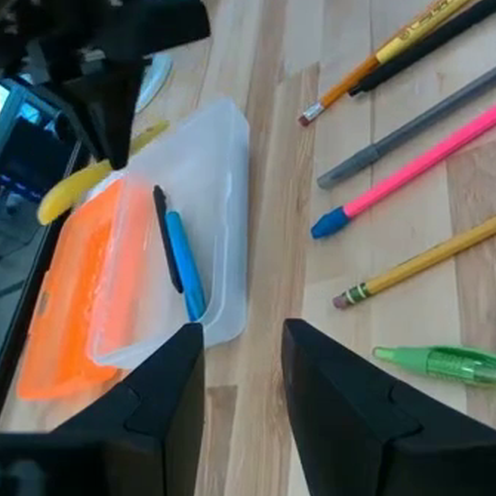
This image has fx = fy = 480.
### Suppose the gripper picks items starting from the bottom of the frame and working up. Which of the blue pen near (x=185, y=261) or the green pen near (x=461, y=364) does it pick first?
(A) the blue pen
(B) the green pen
B

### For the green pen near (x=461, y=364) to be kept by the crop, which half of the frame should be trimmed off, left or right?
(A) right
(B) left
B

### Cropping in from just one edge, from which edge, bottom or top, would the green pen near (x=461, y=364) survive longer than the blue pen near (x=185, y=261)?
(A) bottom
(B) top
B

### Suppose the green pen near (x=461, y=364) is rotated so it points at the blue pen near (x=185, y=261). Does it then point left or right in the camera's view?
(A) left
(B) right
A

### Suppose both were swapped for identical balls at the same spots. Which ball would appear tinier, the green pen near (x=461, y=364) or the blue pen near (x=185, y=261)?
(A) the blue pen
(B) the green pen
A

